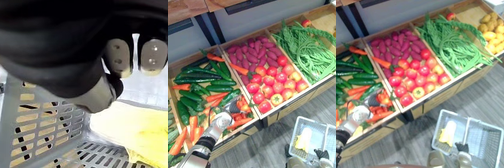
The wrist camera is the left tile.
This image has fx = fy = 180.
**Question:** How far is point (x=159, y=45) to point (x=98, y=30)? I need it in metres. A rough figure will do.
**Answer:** around 0.03 metres

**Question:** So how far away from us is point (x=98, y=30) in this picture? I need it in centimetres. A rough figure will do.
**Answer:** around 6 centimetres

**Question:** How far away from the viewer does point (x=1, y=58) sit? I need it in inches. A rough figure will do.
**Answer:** around 3 inches

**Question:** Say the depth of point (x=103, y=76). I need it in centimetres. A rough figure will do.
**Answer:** around 9 centimetres

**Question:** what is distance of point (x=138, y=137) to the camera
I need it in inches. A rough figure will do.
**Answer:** around 13 inches

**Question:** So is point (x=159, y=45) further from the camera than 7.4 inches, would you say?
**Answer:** no

